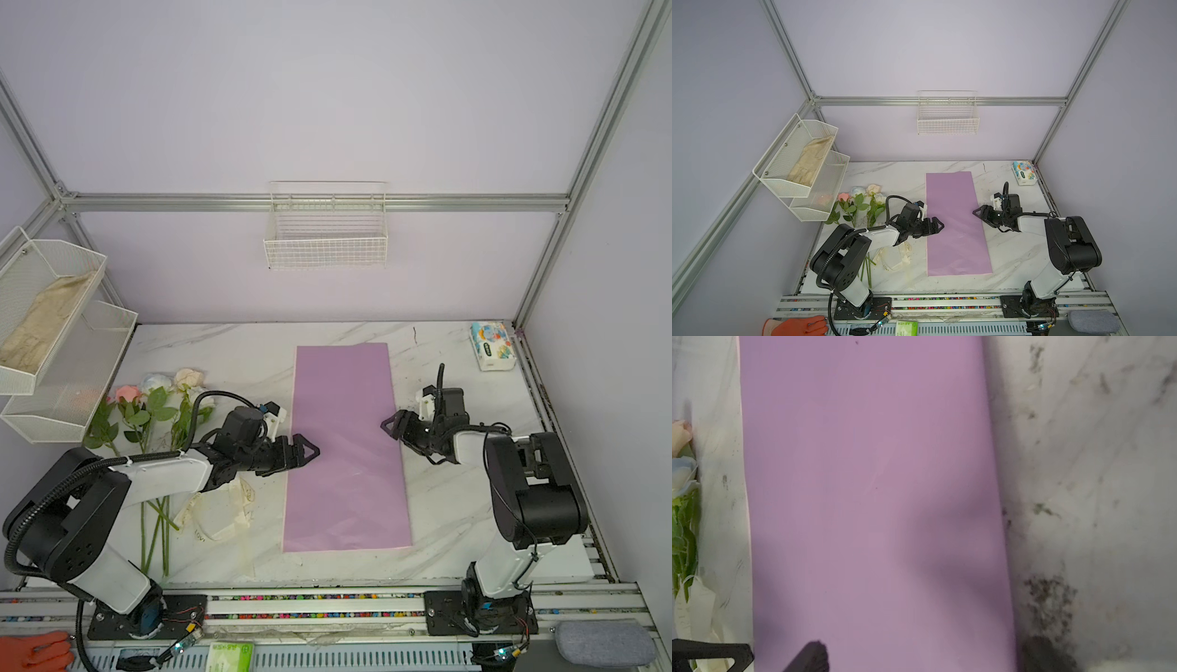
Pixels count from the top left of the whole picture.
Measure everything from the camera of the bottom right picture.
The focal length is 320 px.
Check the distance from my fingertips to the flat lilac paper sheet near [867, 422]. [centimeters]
8.8
